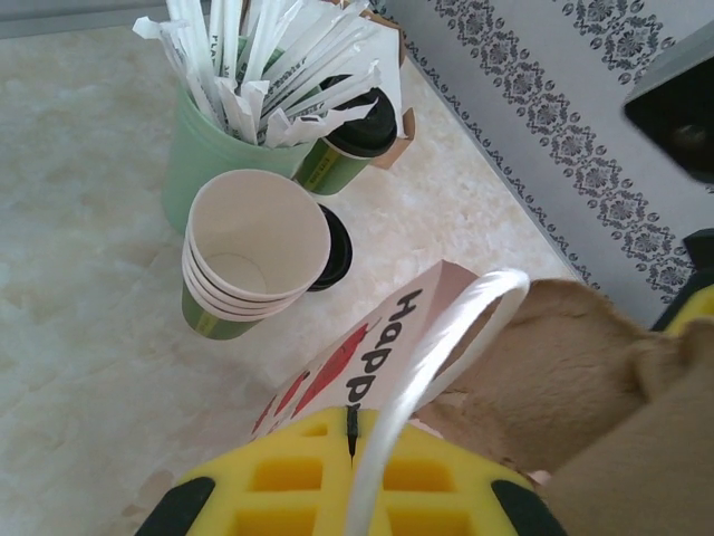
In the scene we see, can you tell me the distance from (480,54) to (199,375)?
2.062 ft

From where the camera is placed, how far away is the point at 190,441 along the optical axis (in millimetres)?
346

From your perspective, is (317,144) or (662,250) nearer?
(317,144)

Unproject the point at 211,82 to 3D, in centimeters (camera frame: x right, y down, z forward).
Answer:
(-10.0, -13.7, 31.5)

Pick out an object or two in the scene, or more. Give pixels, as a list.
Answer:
- black plastic lid [359, 127]

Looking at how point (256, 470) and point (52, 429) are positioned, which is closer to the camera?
point (256, 470)

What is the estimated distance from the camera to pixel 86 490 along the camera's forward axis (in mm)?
306

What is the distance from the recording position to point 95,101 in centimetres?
42.4

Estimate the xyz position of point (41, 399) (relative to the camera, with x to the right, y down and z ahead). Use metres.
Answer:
(-0.223, 0.092, 0.315)

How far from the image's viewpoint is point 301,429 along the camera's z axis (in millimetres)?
81

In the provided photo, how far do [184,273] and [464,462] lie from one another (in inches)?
9.79

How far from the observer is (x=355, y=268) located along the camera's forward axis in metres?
0.48

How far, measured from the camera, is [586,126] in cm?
62.4

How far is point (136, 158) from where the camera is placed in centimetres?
42.0

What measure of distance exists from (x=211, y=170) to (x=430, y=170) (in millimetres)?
360

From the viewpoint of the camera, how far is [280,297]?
0.26 m

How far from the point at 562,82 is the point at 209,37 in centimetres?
52.4

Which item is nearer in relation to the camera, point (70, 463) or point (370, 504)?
point (370, 504)
